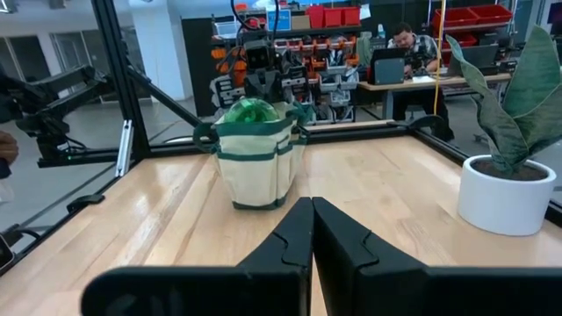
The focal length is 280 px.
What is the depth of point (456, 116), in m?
3.826
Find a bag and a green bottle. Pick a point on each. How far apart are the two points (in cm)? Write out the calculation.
Bag: at (258, 149), depth ~ 41.5 cm
Green bottle: at (250, 110), depth ~ 43.3 cm
Offset in the image plane ~ 6.2 cm
Depth offset = 43.3 - 41.5 = 1.8 cm
Total distance = sqrt(offset in the image plane**2 + depth offset**2) = sqrt(6.2**2 + 1.8**2) = 6.5 cm
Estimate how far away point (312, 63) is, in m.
2.250
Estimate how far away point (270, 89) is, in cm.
52.8
